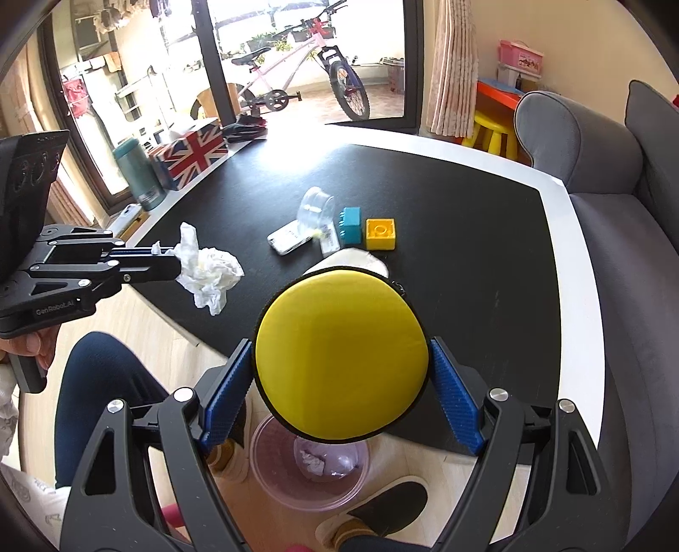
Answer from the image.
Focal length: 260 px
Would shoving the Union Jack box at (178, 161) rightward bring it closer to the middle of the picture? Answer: yes
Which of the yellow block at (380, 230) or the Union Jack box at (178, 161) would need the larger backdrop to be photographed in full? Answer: the Union Jack box
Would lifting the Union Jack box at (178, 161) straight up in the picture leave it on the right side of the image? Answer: no
